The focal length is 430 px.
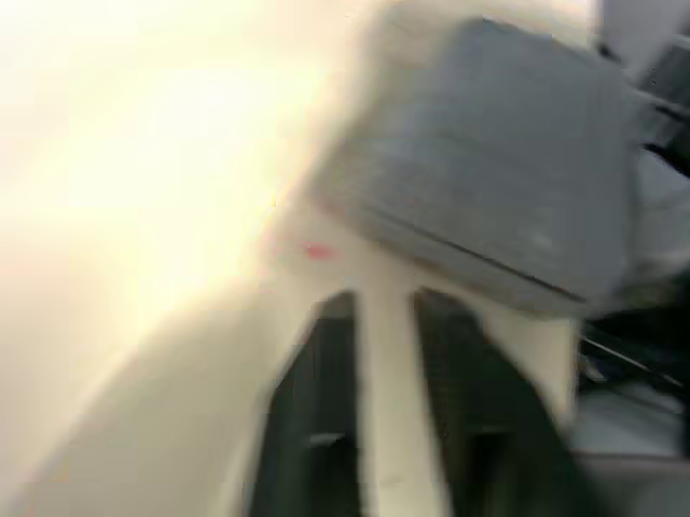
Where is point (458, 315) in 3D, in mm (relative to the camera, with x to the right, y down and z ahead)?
(21, 10, 81)

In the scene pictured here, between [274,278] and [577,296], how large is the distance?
0.115m

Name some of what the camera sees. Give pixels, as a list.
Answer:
- case [507, 214]

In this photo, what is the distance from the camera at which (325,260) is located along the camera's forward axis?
0.596ft

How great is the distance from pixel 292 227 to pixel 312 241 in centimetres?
1.2

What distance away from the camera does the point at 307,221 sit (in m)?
0.195

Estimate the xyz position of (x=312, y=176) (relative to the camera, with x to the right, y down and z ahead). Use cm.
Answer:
(-1.7, -4.1, 20.9)

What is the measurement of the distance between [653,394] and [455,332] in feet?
3.302

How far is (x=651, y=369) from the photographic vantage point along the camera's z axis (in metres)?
0.843

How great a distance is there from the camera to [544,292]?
0.509 ft

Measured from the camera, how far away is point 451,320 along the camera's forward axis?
78 mm

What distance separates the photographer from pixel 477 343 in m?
0.074

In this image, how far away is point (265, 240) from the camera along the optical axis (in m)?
0.187

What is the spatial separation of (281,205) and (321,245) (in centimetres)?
3.0

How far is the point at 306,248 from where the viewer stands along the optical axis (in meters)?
0.186
